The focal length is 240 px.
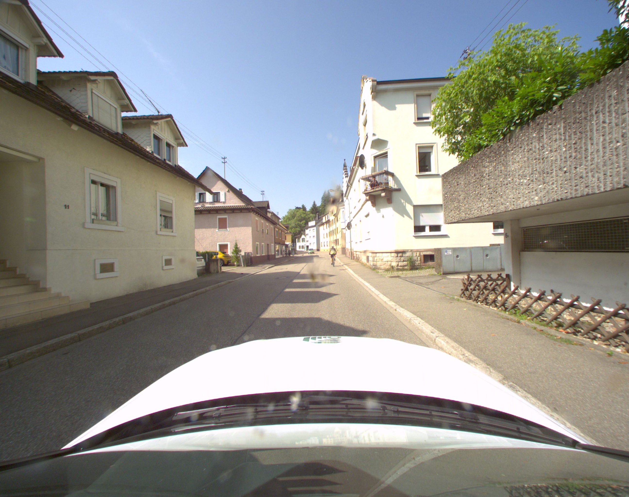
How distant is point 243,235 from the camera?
23.7 meters

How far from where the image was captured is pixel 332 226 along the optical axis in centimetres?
6623

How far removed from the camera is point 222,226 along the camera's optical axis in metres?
23.7

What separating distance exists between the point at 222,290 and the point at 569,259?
426 inches

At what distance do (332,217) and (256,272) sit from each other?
5011 cm

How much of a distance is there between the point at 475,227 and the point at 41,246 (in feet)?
59.4

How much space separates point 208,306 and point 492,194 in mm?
7569

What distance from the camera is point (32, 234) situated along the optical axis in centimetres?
616

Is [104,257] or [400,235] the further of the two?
[400,235]

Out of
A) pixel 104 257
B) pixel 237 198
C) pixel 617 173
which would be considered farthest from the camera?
pixel 237 198

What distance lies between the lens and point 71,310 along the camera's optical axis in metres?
6.10

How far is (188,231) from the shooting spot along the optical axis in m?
12.6

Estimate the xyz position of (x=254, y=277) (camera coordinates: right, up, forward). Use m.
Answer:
(-3.98, -1.83, 14.58)

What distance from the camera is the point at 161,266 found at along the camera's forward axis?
1031 cm

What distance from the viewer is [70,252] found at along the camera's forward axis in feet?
21.7

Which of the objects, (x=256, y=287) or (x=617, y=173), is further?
(x=256, y=287)

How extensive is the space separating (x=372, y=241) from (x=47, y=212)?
13.8 meters

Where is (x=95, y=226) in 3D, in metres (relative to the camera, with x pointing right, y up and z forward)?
(-6.99, 0.65, 7.36)

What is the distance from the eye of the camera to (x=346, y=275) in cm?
1318

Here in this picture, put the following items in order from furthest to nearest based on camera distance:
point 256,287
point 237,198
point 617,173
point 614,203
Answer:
point 237,198
point 256,287
point 614,203
point 617,173

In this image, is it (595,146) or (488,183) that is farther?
(488,183)

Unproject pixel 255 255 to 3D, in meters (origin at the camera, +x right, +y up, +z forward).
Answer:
(-6.67, -0.85, 24.80)

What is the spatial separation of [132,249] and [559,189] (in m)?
11.7
